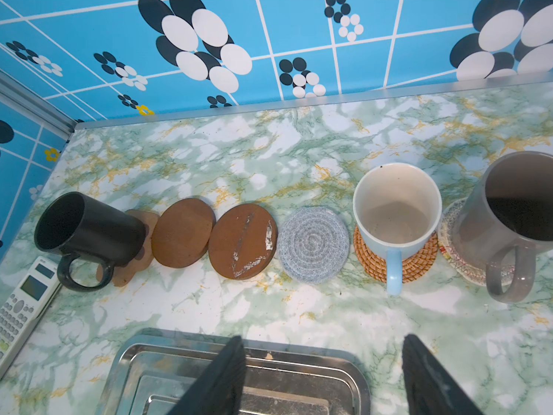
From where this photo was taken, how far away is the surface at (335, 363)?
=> Around 11.0 inches
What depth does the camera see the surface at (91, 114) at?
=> Around 27.7 inches
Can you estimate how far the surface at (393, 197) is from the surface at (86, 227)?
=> Around 15.9 inches
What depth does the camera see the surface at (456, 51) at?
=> Around 13.7 inches
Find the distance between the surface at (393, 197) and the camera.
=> Around 10.8 inches
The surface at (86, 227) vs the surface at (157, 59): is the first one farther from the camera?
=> No
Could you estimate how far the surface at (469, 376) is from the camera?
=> Around 9.1 inches
